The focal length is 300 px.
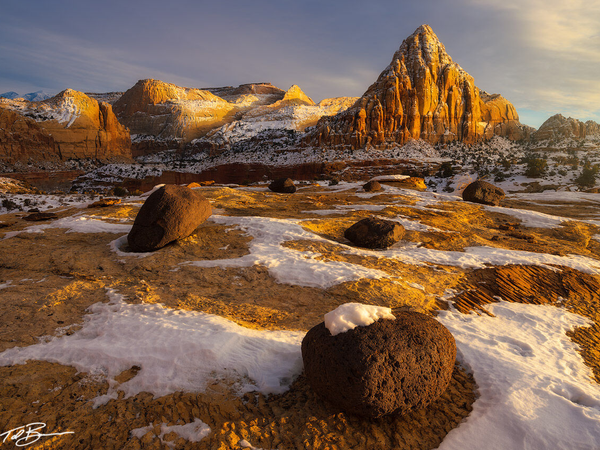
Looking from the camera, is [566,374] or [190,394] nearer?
[190,394]

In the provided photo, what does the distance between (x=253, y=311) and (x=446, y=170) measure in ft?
171

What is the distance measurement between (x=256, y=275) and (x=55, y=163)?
8829cm

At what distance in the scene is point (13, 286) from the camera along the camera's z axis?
759 cm

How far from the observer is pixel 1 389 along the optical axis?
4175mm

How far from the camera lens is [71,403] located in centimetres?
401

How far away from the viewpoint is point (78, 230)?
40.6 feet

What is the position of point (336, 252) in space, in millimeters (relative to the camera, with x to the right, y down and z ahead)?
(1345, 1027, 10831)

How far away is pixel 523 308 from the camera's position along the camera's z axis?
7792 millimetres

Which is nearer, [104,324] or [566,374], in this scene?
[566,374]

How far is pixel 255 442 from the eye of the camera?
11.6 ft

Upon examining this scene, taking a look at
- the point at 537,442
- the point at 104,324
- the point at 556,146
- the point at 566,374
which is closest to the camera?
the point at 537,442

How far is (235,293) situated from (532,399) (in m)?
6.29

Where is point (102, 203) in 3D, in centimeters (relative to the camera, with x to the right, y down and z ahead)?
(-1170, -126, 1778)

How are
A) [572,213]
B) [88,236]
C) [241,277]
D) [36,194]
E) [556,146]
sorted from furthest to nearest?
[556,146] → [36,194] → [572,213] → [88,236] → [241,277]

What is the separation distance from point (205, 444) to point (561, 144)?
9890cm

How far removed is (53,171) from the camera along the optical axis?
225 feet

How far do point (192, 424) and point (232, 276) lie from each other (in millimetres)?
5146

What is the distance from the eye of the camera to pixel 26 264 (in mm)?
9050

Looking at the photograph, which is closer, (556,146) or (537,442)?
(537,442)

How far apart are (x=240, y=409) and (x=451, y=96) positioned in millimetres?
94157

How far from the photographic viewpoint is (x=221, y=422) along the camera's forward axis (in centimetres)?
376

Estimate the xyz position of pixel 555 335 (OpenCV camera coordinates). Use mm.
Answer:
(5761, 2479, 6496)
